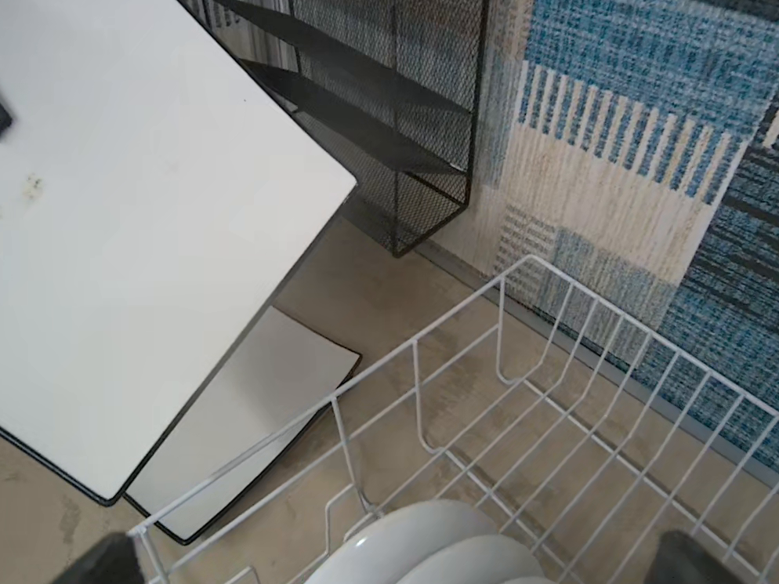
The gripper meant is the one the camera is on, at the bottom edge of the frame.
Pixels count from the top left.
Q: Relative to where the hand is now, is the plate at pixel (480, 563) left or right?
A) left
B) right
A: B)
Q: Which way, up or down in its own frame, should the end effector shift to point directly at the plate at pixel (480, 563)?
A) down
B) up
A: A)
